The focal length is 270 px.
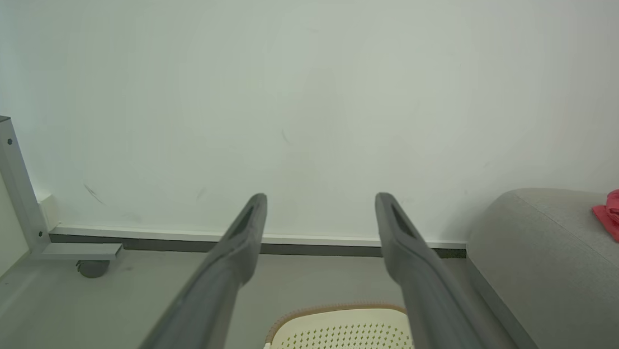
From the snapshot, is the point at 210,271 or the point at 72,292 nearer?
the point at 210,271

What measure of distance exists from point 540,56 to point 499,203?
1.231ft

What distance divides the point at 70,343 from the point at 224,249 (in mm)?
651

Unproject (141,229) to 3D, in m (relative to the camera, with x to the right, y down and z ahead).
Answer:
(-0.434, 0.144, 0.697)

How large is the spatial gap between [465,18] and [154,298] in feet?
3.074

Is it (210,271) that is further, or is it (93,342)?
(93,342)

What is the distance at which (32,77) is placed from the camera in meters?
0.552

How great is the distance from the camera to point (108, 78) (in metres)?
0.572

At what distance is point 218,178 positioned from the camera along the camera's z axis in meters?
0.675

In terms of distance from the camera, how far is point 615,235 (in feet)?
1.459

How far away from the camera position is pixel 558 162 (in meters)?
0.764

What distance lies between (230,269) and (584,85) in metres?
1.001

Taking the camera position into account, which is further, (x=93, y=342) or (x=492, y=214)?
(x=492, y=214)

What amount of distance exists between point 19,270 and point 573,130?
1.426 meters

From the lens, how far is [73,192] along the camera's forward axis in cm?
64.5

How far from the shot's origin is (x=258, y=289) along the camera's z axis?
0.655 m

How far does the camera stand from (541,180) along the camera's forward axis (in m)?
0.783

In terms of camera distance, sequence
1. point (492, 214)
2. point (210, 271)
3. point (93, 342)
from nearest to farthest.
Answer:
point (210, 271)
point (93, 342)
point (492, 214)

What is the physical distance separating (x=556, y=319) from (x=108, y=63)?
1.012 metres

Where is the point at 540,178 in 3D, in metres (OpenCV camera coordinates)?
(0.701, 0.010, 0.780)

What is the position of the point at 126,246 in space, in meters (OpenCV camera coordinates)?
(-0.480, 0.187, 0.698)

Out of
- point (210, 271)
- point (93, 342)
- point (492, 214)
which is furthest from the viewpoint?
point (492, 214)

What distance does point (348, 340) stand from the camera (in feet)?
1.657
